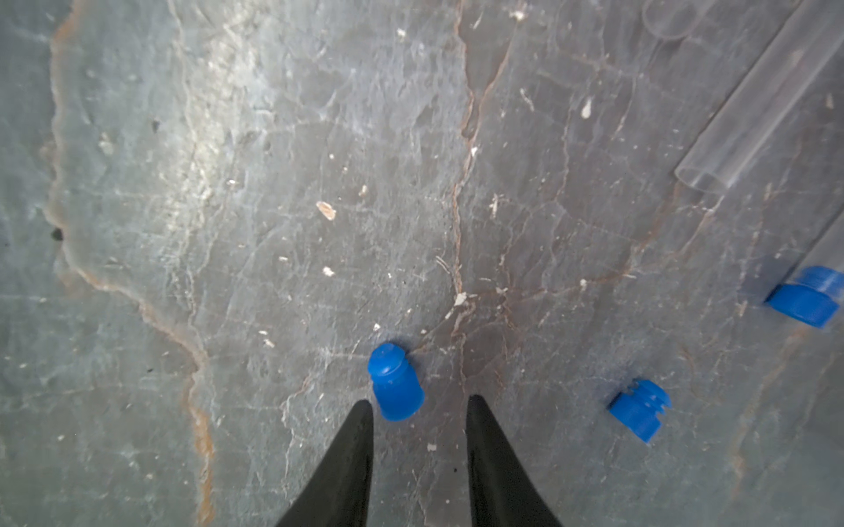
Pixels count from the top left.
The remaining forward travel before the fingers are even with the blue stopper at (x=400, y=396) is 1.1 centimetres.
